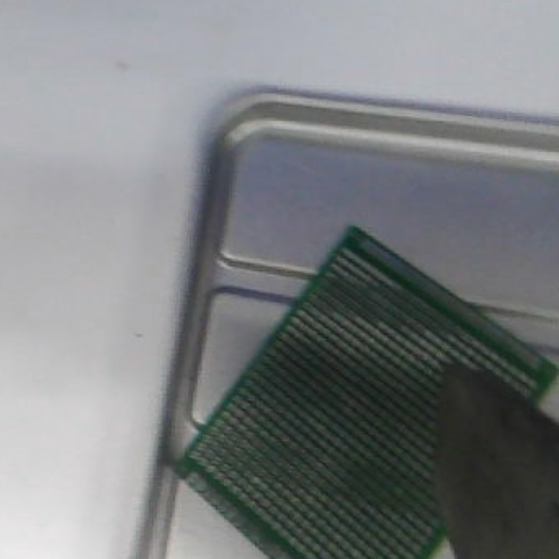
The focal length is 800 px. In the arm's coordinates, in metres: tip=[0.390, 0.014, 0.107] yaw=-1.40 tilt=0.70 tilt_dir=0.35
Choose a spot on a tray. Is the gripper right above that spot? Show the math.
Tray: pixel (447, 133)
Going straight down, the gripper lands at: (257, 464)
Offset right in the image ≈ 0.056 m
Offset up in the image ≈ 0.084 m
Image right, in the arm's axes = (cos(yaw), sin(yaw)) = (cos(-1.40), sin(-1.40)) = (0.170, -0.985)
Image up, in the arm's axes = (-sin(yaw), cos(yaw)) = (0.985, 0.170)
Move = offset right × image right + offset up × image up = 0.056 × (0.170, -0.985) + 0.084 × (0.985, 0.170) = (0.092, -0.041) m
New position = tip + move = (0.390, 0.014) + (0.092, -0.041) = (0.482, -0.027) m
Distance to move = √(0.092² + (-0.041)²) = 0.101 m
Lined up (within 0.02 m)? 0.101 ≥ 0.02, so no
